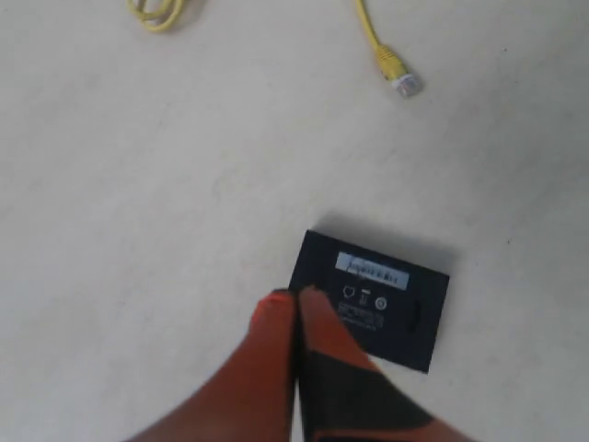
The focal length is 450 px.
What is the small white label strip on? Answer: The flat black box
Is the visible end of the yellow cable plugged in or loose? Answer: Loose, not plugged in
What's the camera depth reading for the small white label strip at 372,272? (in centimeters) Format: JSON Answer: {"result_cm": 25.1}
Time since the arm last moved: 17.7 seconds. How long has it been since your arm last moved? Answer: 17.7 seconds
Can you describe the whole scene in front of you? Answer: A flat black rectangular object with pale printed markings lies on a light, plain surface. Parts of a yellow cable, including a clear plug at one end, are visible near the top of the view. My reddish-orange and dark gripper fingers reach in from the bottom.
